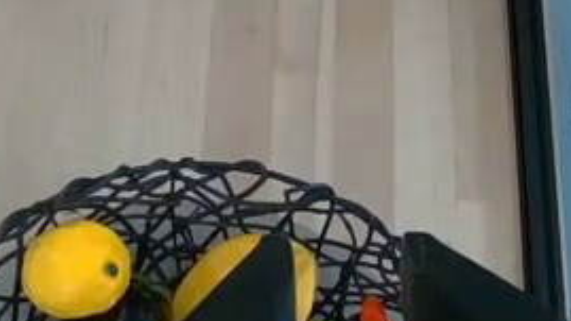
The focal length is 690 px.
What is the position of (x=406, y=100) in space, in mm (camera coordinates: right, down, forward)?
(92, -46, 529)

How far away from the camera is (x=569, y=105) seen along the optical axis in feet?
4.932

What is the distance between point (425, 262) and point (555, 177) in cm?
47.4

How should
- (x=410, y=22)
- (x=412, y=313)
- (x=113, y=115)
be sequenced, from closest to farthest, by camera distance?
(x=412, y=313), (x=113, y=115), (x=410, y=22)

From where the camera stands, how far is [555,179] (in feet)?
1.739

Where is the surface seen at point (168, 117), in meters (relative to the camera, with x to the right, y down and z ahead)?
(-0.082, -0.030, 0.483)

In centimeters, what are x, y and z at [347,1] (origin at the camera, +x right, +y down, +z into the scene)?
(4.8, -12.5, 54.0)

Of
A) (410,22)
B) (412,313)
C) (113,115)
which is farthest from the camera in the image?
(410,22)

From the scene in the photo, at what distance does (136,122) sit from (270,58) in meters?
0.110

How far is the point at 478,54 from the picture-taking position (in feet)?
1.816

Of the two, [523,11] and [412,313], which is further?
[523,11]

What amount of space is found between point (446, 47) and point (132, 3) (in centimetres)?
24.6

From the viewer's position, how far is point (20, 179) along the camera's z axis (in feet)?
1.475

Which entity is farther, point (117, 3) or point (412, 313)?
point (117, 3)

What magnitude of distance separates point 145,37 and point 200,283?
0.193 meters

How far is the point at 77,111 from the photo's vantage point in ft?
1.542

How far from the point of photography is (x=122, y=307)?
0.383 meters

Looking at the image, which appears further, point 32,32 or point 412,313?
point 32,32

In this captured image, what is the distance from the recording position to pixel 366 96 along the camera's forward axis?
0.522m

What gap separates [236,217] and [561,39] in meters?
1.339

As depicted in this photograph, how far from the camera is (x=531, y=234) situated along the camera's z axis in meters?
0.518

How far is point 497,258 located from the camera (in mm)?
513

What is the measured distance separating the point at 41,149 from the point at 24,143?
1.2 cm
